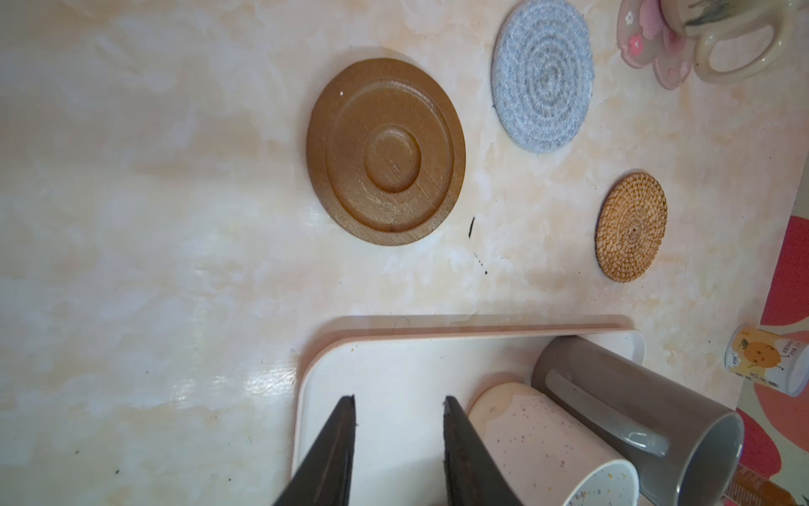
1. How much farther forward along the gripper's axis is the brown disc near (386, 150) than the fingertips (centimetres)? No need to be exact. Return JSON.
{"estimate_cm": 13}
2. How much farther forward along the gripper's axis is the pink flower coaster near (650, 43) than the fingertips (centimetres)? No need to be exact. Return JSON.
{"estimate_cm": 26}
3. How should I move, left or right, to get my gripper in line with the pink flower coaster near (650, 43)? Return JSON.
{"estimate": "right"}
